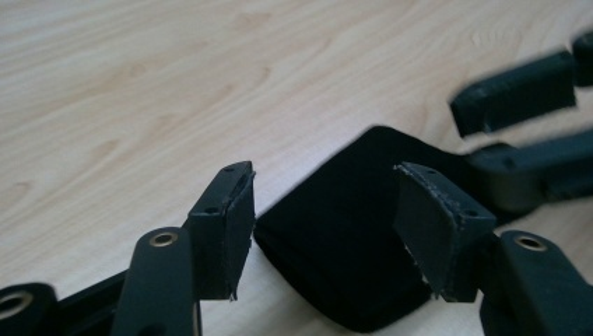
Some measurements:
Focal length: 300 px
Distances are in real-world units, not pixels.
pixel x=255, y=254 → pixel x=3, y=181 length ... 152mm
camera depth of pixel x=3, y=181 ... 172mm
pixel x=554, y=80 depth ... 108mm
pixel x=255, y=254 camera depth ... 152mm
